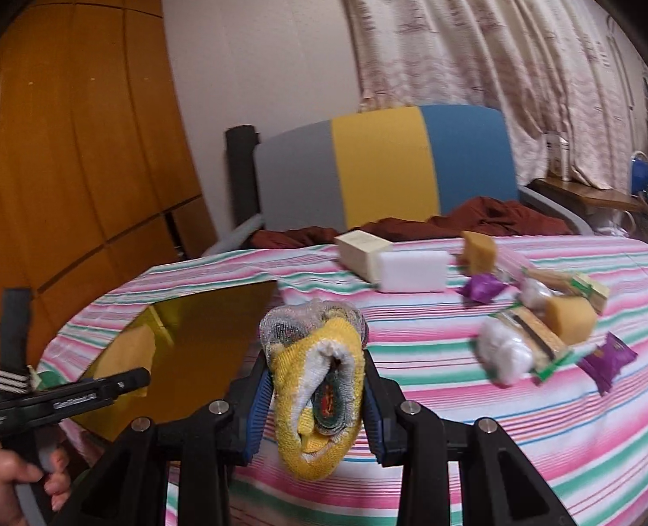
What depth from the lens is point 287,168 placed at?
3.593ft

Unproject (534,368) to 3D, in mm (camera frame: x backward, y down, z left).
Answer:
(-187, 98, -213)

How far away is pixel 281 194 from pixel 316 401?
111.0cm

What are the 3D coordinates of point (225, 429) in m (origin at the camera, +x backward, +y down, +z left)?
(-0.064, 0.049, 0.029)

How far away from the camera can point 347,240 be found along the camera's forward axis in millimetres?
441

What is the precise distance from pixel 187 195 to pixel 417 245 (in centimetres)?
133.1

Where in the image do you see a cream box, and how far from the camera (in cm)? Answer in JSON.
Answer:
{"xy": [363, 248], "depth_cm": 40.0}

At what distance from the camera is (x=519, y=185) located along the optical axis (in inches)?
34.86

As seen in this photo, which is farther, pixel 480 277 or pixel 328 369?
pixel 480 277

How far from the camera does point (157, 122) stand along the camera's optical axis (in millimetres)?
1092

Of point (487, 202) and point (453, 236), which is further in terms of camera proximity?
point (487, 202)

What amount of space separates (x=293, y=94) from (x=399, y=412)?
1.432 m

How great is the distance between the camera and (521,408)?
157 mm

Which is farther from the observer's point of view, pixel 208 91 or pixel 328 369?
pixel 208 91

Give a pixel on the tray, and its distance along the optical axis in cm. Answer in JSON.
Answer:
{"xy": [198, 352], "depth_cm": 33.4}

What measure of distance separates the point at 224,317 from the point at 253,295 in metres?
0.072

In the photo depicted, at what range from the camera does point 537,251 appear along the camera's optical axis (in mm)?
391

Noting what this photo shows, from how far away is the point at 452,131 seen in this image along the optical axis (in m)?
0.883

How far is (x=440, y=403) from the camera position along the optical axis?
7.55 inches

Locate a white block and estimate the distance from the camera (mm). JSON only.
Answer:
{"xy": [414, 270], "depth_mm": 344}
